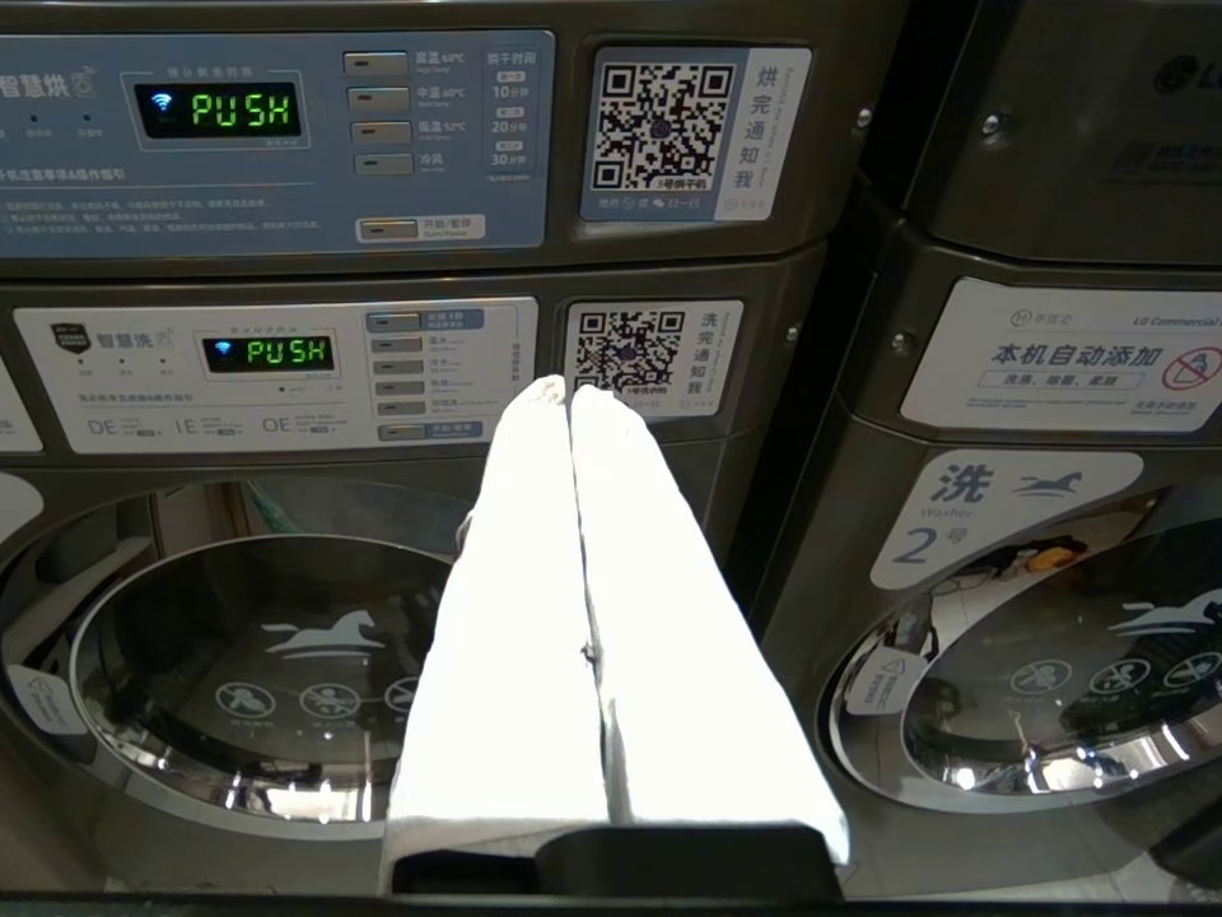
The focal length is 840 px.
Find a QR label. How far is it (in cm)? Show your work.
Pixel: (662, 99)
Edge pixels: (596, 125), (723, 128)
Size in the image = √((723 - 596)² + (128 - 125)²) = 127 px
Actual size ≈ 6.3 cm
Distance from the camera = focal length × actual size / size in the image = 840 × 6.3 / 127 = 41.7 cm
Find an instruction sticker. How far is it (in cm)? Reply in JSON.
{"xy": [1053, 358], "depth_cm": 51.2}
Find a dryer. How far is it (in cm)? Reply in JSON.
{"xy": [136, 294], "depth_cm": 44.2}
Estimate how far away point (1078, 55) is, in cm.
39.6
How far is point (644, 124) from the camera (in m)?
0.40
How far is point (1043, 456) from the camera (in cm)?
56.9
